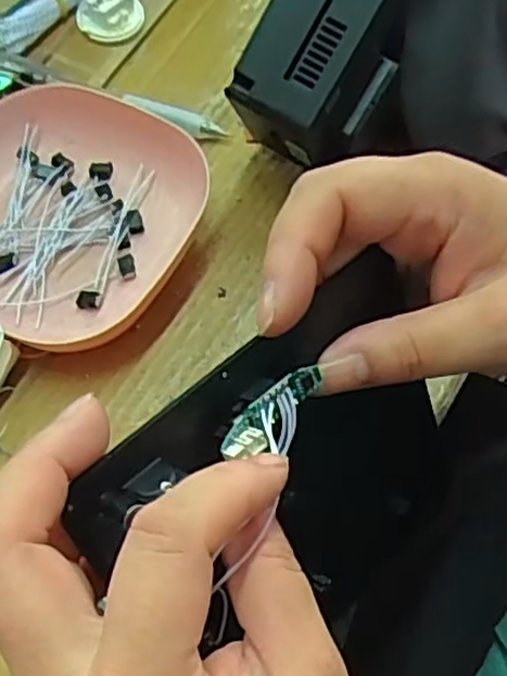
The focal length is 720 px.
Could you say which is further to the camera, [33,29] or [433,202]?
[33,29]

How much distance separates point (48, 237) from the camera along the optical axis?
382 millimetres

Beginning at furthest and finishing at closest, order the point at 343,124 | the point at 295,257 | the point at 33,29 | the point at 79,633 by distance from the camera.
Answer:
the point at 33,29 → the point at 343,124 → the point at 295,257 → the point at 79,633

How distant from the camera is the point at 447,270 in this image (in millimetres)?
236

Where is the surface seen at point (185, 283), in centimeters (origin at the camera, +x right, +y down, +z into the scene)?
(-3.6, -2.6, 38.1)

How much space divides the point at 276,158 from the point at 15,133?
0.463ft

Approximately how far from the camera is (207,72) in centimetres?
46.6

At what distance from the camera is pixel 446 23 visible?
0.398 m

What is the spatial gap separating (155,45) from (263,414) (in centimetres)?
33.6

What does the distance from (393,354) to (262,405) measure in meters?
0.047

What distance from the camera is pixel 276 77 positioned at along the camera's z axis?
0.350 m

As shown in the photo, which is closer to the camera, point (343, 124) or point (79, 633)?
point (79, 633)

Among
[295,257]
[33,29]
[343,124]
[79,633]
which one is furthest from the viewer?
[33,29]

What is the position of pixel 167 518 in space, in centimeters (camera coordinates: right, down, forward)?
(-1.9, 4.0, 15.4)

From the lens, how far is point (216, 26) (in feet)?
1.590

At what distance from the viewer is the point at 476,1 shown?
1.285 ft

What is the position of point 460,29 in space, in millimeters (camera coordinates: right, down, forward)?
(100, -145, 396)

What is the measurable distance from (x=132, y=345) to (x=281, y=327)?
0.550 ft

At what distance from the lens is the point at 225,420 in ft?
0.693

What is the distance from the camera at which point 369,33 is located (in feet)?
1.159

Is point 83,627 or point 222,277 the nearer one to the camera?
point 83,627

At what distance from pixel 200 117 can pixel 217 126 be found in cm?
1.1

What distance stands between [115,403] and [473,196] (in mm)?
189
